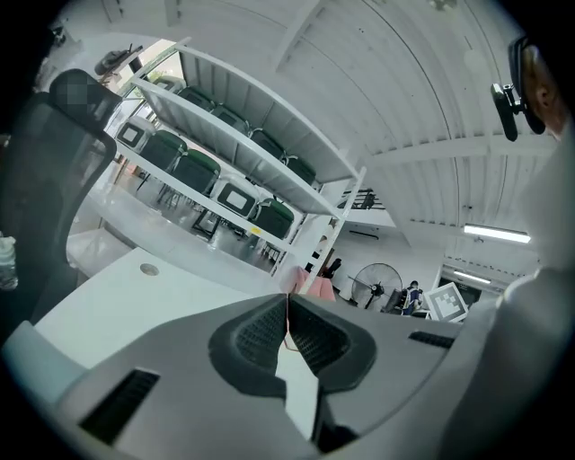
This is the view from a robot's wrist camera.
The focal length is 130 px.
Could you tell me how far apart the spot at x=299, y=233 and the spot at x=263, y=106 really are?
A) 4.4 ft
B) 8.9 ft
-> A
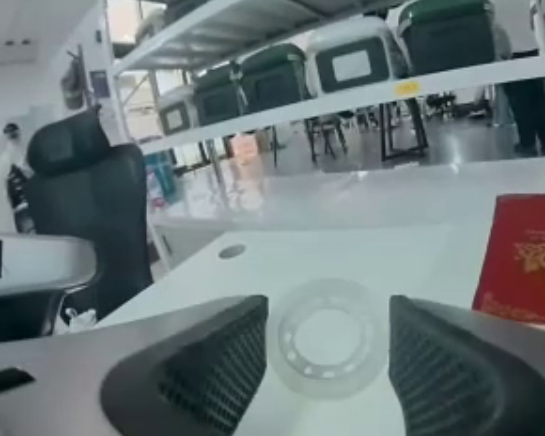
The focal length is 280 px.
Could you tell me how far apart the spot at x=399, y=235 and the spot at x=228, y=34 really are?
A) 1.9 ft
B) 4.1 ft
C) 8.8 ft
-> B
